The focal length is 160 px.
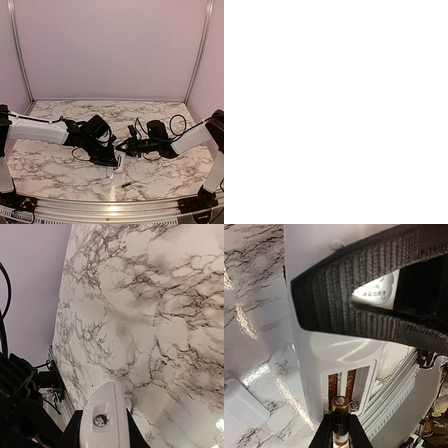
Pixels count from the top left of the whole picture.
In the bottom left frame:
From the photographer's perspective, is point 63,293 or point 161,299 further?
point 63,293

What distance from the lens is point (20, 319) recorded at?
59.9 cm

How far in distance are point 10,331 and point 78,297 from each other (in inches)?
16.62

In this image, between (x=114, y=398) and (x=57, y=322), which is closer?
(x=114, y=398)

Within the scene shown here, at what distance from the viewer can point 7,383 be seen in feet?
0.21

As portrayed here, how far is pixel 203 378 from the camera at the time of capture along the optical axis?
115 mm

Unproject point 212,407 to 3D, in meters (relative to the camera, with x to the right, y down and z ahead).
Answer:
(0.082, 0.056, 0.103)

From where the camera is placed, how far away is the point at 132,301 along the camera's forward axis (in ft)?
0.66

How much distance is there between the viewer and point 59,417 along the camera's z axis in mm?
516

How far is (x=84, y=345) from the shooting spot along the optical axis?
1.081 ft

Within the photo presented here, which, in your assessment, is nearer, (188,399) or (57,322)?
(188,399)

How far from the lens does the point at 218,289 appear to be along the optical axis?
0.343ft

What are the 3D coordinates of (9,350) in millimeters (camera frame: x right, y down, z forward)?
(-459, 65, 617)

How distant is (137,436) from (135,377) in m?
0.13

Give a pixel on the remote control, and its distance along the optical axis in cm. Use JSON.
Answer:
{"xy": [107, 420], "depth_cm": 5.4}

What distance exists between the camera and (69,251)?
496mm

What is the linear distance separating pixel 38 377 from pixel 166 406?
47.8 cm

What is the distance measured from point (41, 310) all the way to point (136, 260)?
55.1 cm
